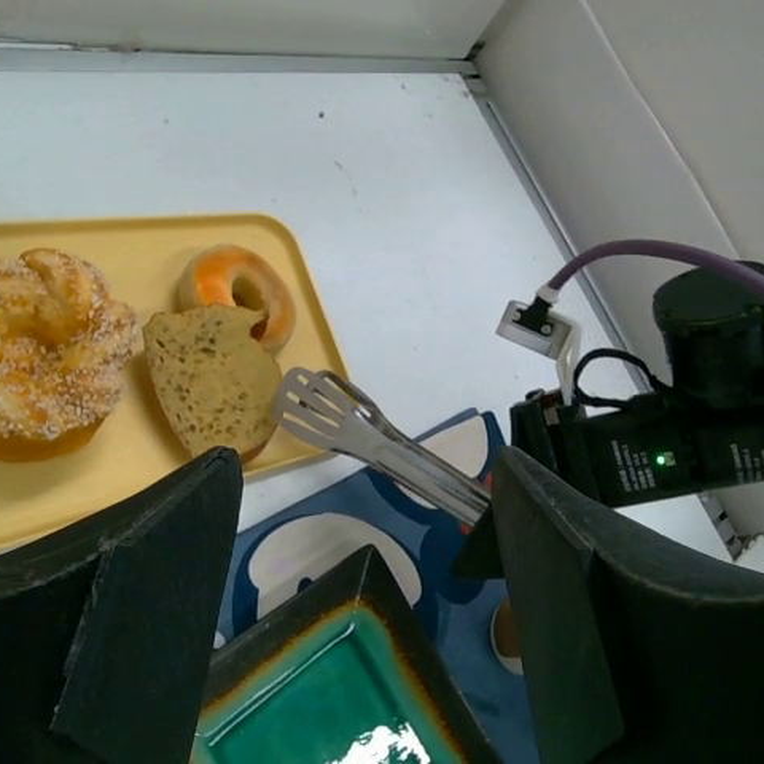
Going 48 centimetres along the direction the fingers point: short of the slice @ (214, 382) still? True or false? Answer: False.
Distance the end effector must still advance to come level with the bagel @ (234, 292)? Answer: 28.2 centimetres.
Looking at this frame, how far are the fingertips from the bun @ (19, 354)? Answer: 28.6 centimetres.
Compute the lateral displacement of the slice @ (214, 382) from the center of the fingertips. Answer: 11.5 centimetres to the left.
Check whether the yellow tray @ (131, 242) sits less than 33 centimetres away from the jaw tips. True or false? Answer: False.
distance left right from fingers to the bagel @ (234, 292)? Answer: 11.3 centimetres to the left.
